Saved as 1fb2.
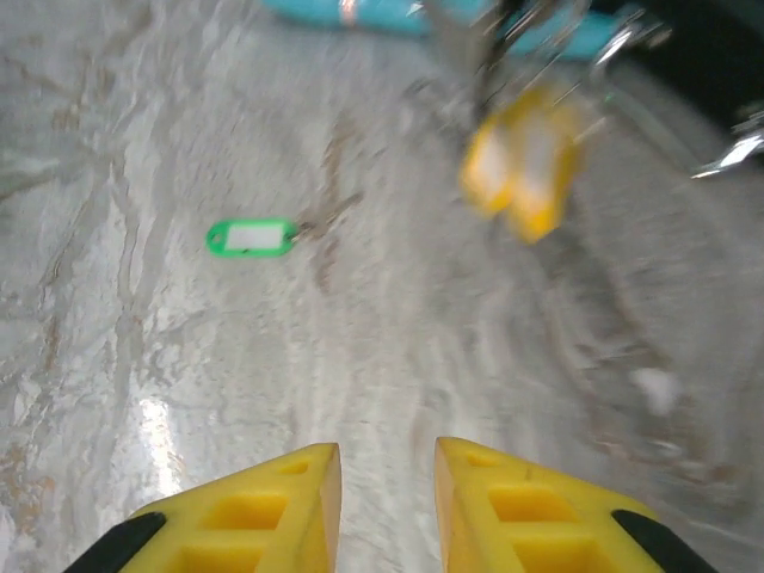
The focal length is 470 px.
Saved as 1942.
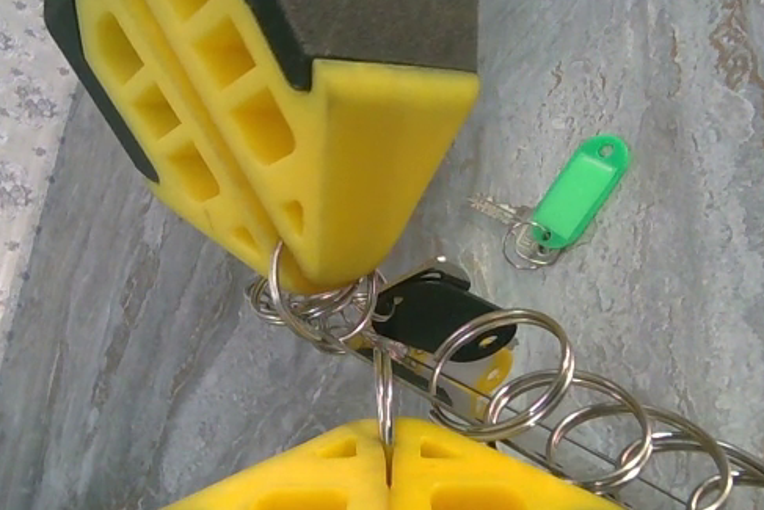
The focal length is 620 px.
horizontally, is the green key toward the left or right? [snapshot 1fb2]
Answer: left
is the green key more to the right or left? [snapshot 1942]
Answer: right
